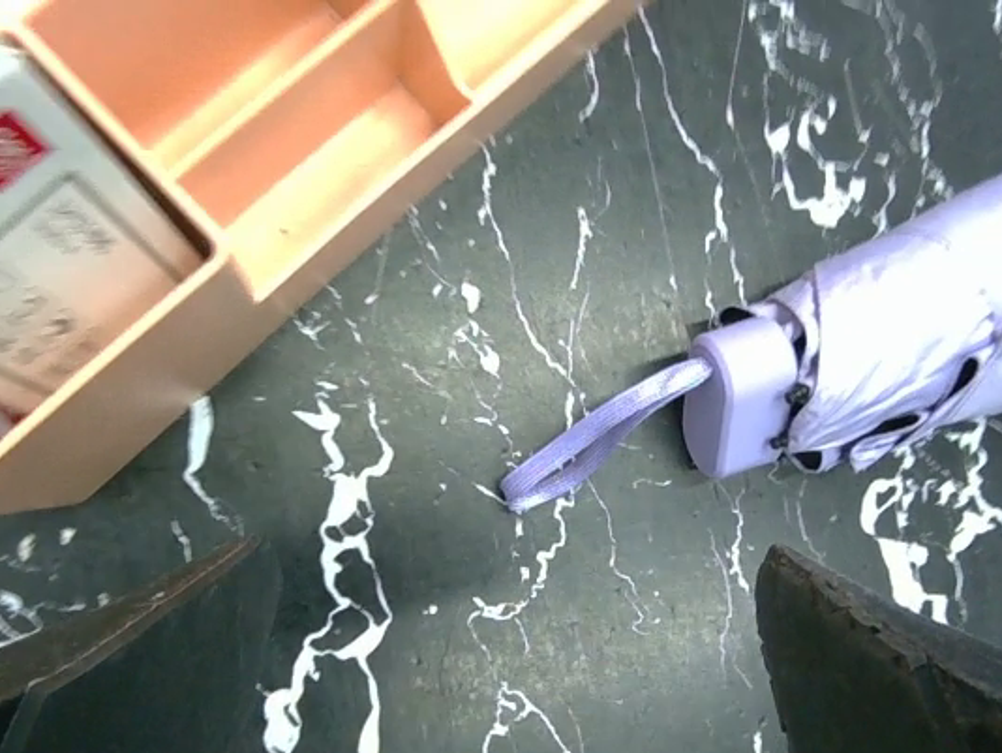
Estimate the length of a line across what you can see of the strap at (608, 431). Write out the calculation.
Actual size ≈ 7.6 cm
Edge pixels: (508, 506), (704, 361)
Apparent size = sqrt((704 - 508)^2 + (506 - 361)^2) = 244 px
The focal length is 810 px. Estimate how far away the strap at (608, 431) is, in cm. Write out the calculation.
Distance from the camera = focal length * actual size / apparent size = 810 * 7.6 / 244 = 25.2 cm
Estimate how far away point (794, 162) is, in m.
0.287
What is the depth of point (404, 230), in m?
0.261
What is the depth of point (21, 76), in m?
0.124
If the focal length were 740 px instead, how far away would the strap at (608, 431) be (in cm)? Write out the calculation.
Distance from the camera = focal length * actual size / apparent size = 740 * 7.6 / 244 = 23.0 cm
